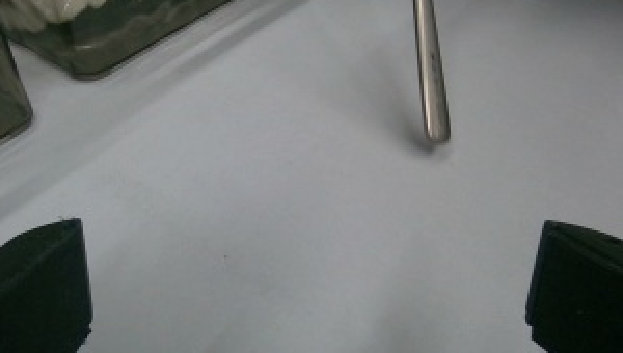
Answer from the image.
Q: What's the camera depth reading for point (x=339, y=127)?
A) 20.4 cm B) 12.3 cm C) 7.5 cm D) 33.7 cm
A: A
Q: Which one is closer to the lens, point (x=420, y=185) or point (x=621, y=42), in this image?
A) point (x=621, y=42) B) point (x=420, y=185)
A: B
Q: How far off is point (x=420, y=185) from point (x=364, y=160)?
A) 1.3 cm B) 2.5 cm
A: B
Q: Compute the depth of point (x=250, y=7) in camera coordinates.
A) 14.3 cm B) 26.4 cm
A: B
